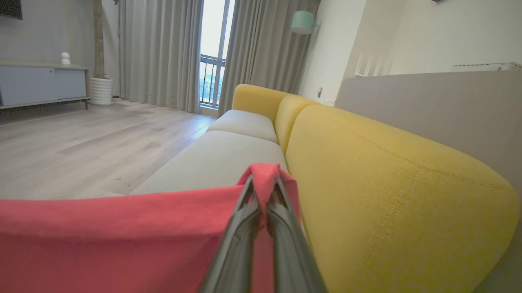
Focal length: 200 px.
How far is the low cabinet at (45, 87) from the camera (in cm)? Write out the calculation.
True size: about 36.6 cm
Endpoints: (45, 64), (45, 103)
Apparent size = 103 - 64 = 39 px
Depth = focal length * true size / apparent size = 200 * 36.6 / 39 = 187.7 cm
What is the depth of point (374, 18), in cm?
132.9
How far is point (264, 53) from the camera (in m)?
3.108
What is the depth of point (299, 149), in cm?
104.1
